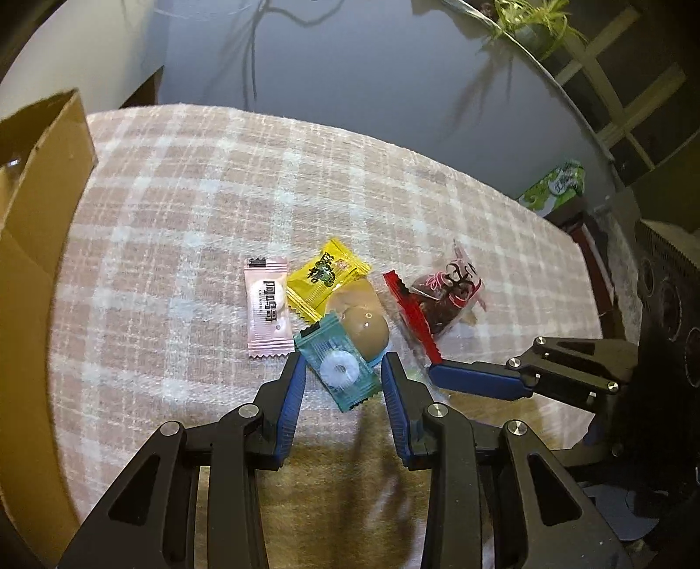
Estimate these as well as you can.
Do you think the spot at pixel (156, 186) or the spot at pixel (143, 365) is closer to the camera?
(1) the spot at pixel (156, 186)
(2) the spot at pixel (143, 365)
=> (2)
Any idea how far the spot at pixel (544, 391) is from the spot at pixel (168, 356)?
(1) 7.4 inches
(2) 3.7 inches
=> (1)
Estimate the true distance between the spot at pixel (565, 375) and the spot at pixel (156, 186).
(1) 5.8 inches
(2) 9.8 inches
=> (2)
Give me the range from the camera to the spot at pixel (327, 469).
(1) 9.4 inches
(2) 4.3 inches
=> (2)
Estimate the camera's range to the spot at pixel (292, 489).
(1) 2.0 inches
(2) 0.5 inches
(3) 3.9 inches
(4) 1.0 inches
=> (3)
Distance from the spot at pixel (292, 489) to the spot at pixel (143, 365)?
(1) 3.6 inches
(2) 1.7 inches
(3) 0.9 inches
=> (1)
